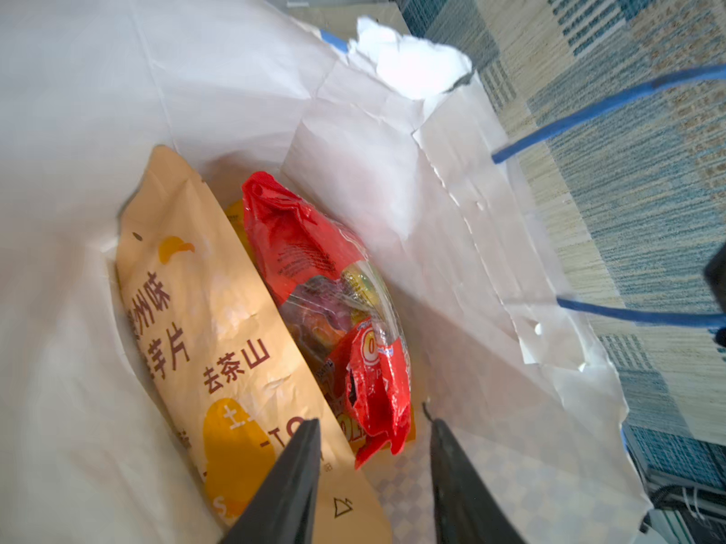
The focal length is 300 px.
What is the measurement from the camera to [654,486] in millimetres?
584

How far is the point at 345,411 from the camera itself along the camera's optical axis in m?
0.19

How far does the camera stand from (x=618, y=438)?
0.16 metres

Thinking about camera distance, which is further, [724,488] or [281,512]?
[724,488]

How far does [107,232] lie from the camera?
226 millimetres

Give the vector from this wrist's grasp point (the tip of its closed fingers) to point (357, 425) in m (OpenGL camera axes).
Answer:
(-0.005, -0.036, -0.087)

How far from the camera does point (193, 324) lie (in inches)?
7.91

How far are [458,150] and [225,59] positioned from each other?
0.12 m

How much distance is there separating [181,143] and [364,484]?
22.1 centimetres

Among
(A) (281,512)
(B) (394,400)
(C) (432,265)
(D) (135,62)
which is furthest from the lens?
(C) (432,265)

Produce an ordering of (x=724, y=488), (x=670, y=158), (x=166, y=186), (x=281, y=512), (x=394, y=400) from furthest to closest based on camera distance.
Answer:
1. (x=724, y=488)
2. (x=670, y=158)
3. (x=166, y=186)
4. (x=394, y=400)
5. (x=281, y=512)

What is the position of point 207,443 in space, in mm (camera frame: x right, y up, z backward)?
(-104, -107, -211)

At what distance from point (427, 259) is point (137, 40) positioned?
19.5 centimetres

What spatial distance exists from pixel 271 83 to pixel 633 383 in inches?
28.88

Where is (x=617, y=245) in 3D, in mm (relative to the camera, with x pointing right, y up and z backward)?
(407, 40, -469)

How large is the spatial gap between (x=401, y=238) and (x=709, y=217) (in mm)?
438

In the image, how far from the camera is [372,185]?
0.21 m

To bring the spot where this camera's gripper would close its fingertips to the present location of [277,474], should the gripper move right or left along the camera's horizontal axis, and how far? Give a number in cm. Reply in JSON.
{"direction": "left", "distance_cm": 2.2}

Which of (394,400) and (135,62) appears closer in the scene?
(135,62)

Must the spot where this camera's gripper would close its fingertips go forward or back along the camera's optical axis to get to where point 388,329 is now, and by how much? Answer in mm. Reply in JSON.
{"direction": "forward", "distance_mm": 75}

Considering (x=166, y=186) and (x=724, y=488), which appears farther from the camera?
(x=724, y=488)

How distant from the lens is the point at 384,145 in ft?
0.61

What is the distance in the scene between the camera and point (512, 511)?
0.20 meters

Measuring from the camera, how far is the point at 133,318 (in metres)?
0.23

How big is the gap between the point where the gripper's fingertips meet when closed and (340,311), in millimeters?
89

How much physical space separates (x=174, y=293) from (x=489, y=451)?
0.26m

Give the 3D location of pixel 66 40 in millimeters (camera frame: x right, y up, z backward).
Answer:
(-108, 79, -112)
